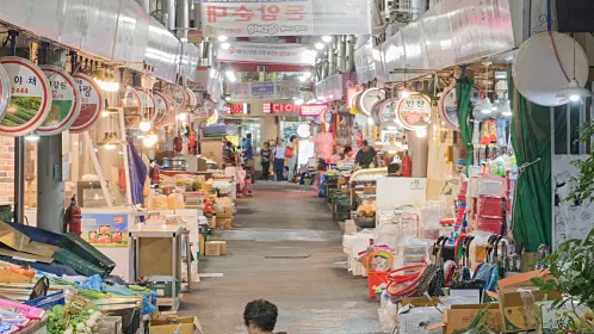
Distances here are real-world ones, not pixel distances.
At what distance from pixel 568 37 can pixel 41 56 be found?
5.59 metres

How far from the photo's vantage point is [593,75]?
37.4 feet

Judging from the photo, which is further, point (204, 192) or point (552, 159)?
point (204, 192)

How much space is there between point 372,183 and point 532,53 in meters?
17.1

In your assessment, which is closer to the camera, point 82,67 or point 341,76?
point 82,67

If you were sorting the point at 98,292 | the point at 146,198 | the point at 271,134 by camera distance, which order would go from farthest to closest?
the point at 271,134 > the point at 146,198 > the point at 98,292

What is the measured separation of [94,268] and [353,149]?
30.8 meters

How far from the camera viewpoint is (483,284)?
12362 mm

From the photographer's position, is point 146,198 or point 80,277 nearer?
point 80,277

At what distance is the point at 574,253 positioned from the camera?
5839 mm

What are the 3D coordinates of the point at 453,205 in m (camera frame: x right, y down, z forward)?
(2.39, 0.59, 17.66)

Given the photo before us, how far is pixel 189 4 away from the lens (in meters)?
35.0

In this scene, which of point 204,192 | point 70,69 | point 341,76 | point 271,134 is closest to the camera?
point 70,69

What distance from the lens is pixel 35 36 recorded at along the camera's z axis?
10.5m

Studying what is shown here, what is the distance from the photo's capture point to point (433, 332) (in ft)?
38.9

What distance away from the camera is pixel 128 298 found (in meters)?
10.4

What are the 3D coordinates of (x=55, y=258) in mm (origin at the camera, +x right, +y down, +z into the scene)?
(-2439, 921, 11573)

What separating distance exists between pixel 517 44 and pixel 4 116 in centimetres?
487

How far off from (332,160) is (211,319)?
90.4ft

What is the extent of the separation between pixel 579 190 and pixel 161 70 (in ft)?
55.4

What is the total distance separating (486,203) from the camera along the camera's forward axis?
1412 cm

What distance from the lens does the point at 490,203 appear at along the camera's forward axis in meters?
14.1

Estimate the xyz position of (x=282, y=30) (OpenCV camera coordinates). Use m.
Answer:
(-0.29, -2.68, 22.70)
